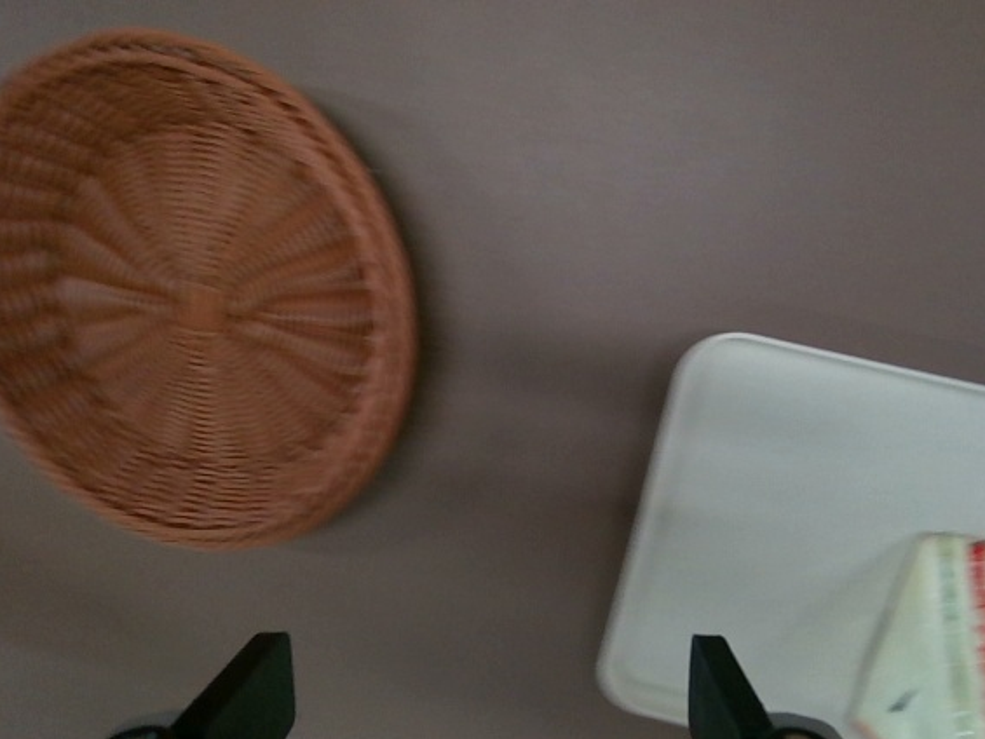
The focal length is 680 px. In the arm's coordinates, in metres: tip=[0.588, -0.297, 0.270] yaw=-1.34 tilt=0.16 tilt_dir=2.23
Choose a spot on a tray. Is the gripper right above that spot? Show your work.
Tray: at (806, 473)
Going straight down, the gripper lands at: (586, 414)
Gap right in the picture ≈ 0.133 m
Gap up in the picture ≈ -0.033 m
Picture right, in the arm's axes = (cos(yaw), sin(yaw)) = (cos(-1.34), sin(-1.34)) = (0.229, -0.973)
Picture up, in the arm's axes = (-sin(yaw), cos(yaw)) = (0.973, 0.229)
Move = gap right · picture right + gap up · picture up = 0.133 · (0.229, -0.973) + (-0.033) · (0.973, 0.229) = (-0.002, -0.137) m
Goal = tip + move = (0.588, -0.297) + (-0.002, -0.137) = (0.586, -0.434) m
Distance to move = √((-0.002)² + (-0.137)²) = 0.137 m
Lined up (within 0.02 m)? 0.137 ≥ 0.02, so no
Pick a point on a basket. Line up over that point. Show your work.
Basket: at (194, 290)
Going straight down, the gripper lands at: (586, 414)
Gap right in the picture ≈ -0.245 m
Gap up in the picture ≈ 0.078 m
Picture right, in the arm's axes = (cos(yaw), sin(yaw)) = (cos(-1.34), sin(-1.34)) = (0.229, -0.973)
Picture up, in the arm's axes = (-sin(yaw), cos(yaw)) = (0.973, 0.229)
Move = gap right · picture right + gap up · picture up = -0.245 · (0.229, -0.973) + 0.078 · (0.973, 0.229) = (0.020, 0.256) m
Goal = tip + move = (0.588, -0.297) + (0.020, 0.256) = (0.608, -0.041) m
Distance to move = √(0.020² + 0.256²) = 0.257 m
Lined up before the move (within 0.02 m)? 0.257 ≥ 0.02, so no
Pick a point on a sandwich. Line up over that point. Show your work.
Sandwich: at (952, 656)
Going straight down, the gripper lands at: (586, 414)
Gap right in the picture ≈ 0.212 m
Gap up in the picture ≈ -0.127 m
Picture right, in the arm's axes = (cos(yaw), sin(yaw)) = (cos(-1.34), sin(-1.34)) = (0.229, -0.973)
Picture up, in the arm's axes = (-sin(yaw), cos(yaw)) = (0.973, 0.229)
Move = gap right · picture right + gap up · picture up = 0.212 · (0.229, -0.973) + (-0.127) · (0.973, 0.229) = (-0.075, -0.235) m
Goal = tip + move = (0.588, -0.297) + (-0.075, -0.235) = (0.513, -0.532) m
Distance to move = √((-0.075)² + (-0.235)²) = 0.247 m
Lined up before the move (within 0.02 m)? 0.247 ≥ 0.02, so no
